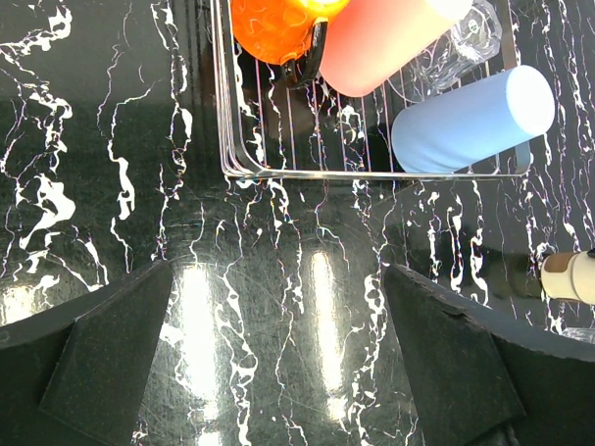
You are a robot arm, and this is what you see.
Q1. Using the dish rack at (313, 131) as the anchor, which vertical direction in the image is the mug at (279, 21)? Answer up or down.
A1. Up.

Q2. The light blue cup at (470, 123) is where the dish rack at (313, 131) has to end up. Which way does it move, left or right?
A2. Right.

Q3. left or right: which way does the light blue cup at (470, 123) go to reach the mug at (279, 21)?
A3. Left.

